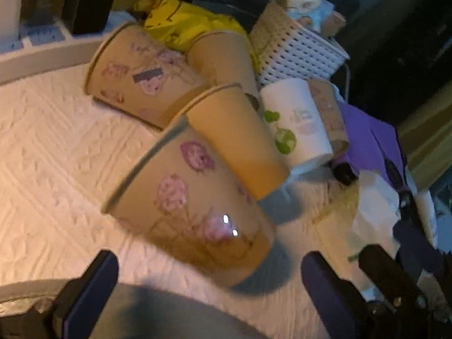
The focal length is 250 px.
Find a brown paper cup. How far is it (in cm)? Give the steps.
Position in the image: (222, 114)
Edges: (203, 93), (284, 183)
Span in the image = √((284 - 203)² + (183 - 93)²) = 121 px
True span ≈ 8.2 cm
Distance = focal length × true span / span in the image = 250 × 8.2 / 121 = 16.9 cm
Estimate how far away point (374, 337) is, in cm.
5.5
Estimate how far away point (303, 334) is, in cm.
17.2
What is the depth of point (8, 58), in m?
0.14
